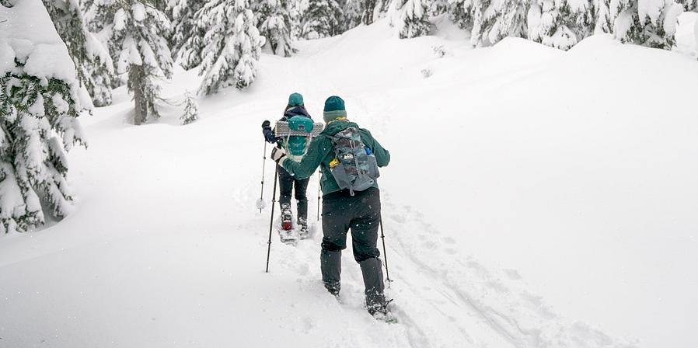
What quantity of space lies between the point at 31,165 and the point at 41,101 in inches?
139

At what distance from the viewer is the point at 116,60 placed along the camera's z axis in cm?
1745

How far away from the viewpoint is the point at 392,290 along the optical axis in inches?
187

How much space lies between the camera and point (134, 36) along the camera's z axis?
658 inches

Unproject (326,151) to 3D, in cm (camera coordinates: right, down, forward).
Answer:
(-22, -22, 397)

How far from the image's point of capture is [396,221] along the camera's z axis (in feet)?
22.8

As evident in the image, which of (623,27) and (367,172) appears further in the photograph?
(623,27)

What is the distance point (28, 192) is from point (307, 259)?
5619 millimetres

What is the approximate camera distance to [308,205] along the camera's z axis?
7.69 metres

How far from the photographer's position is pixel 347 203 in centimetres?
397

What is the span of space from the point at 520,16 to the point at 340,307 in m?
18.3

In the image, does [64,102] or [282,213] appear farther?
[282,213]

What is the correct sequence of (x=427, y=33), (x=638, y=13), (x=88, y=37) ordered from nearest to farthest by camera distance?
1. (x=88, y=37)
2. (x=638, y=13)
3. (x=427, y=33)

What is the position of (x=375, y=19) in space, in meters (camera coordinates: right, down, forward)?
(2.37, -13.68, 34.88)

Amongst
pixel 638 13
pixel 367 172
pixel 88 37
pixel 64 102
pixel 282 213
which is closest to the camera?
pixel 367 172

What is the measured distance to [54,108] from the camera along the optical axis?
491 centimetres

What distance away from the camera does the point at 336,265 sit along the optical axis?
14.3 feet

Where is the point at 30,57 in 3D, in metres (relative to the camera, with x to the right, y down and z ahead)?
(-3.44, -1.27, 4.28)

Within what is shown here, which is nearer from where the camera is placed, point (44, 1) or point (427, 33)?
point (44, 1)

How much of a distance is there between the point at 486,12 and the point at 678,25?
1138 centimetres

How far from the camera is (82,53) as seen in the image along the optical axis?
817 centimetres

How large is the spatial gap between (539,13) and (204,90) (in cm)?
1614

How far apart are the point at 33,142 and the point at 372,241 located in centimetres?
667
